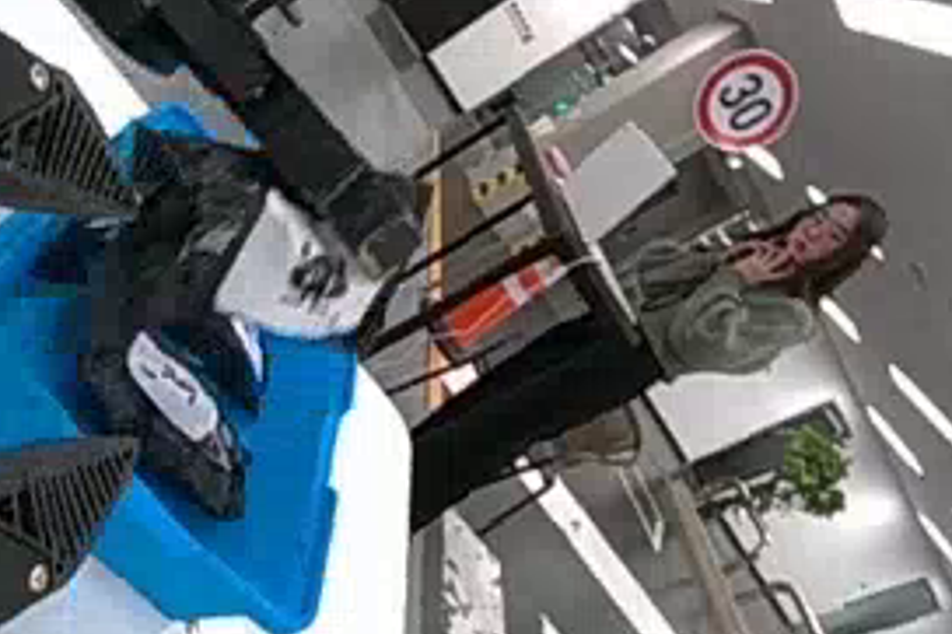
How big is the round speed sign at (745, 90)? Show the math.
True size ≈ 41.3 cm
Edge pixels: (745, 50), (745, 148)
Size in pixels = 148 - 50 = 98 px
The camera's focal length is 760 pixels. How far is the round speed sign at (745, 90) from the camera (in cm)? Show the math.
Depth = focal length * true size / size in pixels = 760 * 41.3 / 98 = 320.3 cm
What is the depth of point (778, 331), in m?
1.92
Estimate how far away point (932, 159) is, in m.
3.99
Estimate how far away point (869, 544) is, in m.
6.92
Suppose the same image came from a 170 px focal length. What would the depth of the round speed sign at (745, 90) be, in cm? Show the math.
Depth = focal length * true size / size in pixels = 170 * 41.3 / 98 = 71.6 cm
